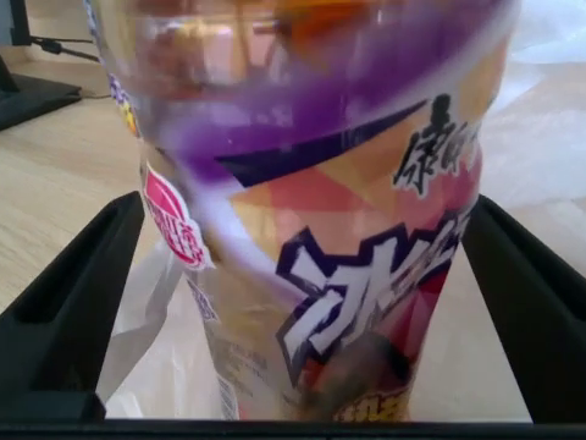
the point at column 89, row 281 camera depth (centimetres)	8.3
camera depth of the point at column 9, row 323 (centimetres)	7.0
camera range to the point at column 1, row 372 (centimetres)	6.1
range to the point at column 144, row 411 (centimetres)	16.3
the point at column 547, row 279 depth value (centimetres)	9.0
